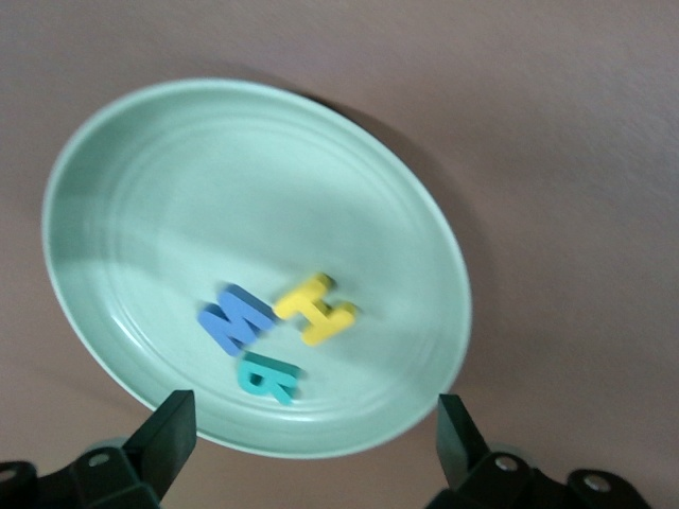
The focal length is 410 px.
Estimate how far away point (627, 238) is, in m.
0.17
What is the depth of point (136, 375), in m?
0.23
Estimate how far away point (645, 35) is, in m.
0.14
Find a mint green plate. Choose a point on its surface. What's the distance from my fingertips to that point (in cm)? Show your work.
Where the fingertips would meet: pixel (317, 414), depth ~ 16.4 cm
Mint green plate: pixel (196, 186), depth ~ 19.0 cm
Forward = object depth - fingertip depth = 19.0 - 16.4 = 2.6 cm
Right of the fingertips ~ -5.7 cm
Down from the fingertips ~ -9.6 cm
Distance = sqrt(forward**2 + right**2 + down**2) = sqrt(2.6**2 + (-5.7)**2 + (-9.6)**2) = 11.5 cm
